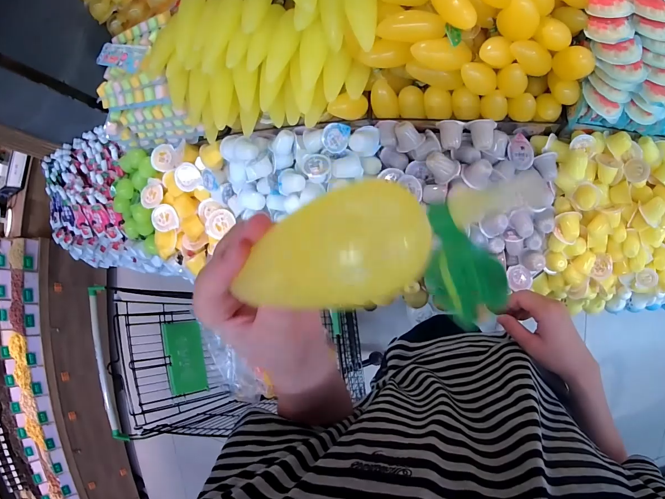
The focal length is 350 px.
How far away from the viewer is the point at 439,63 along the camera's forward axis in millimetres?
360

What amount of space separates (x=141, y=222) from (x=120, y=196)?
0.266 ft

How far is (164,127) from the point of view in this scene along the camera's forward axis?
0.596 m

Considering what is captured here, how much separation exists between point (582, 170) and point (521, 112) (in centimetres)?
12.8

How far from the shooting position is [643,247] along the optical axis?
15.27 inches

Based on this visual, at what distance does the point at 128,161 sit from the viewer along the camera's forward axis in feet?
2.128

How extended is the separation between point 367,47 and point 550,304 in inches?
14.98

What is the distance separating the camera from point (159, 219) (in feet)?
2.136

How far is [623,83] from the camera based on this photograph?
0.896 feet

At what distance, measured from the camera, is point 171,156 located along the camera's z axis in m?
0.637

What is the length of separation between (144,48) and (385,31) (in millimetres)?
431

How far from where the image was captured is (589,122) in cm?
37.0

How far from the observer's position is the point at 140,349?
3.265ft

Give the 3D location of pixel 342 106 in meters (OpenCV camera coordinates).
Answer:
(0.011, -0.198, 0.450)

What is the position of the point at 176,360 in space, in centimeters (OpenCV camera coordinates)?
(-56.0, 38.7, 108.7)

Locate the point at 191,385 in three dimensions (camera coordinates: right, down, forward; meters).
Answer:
(-0.525, 0.488, 1.109)

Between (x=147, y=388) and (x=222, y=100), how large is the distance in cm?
96.9
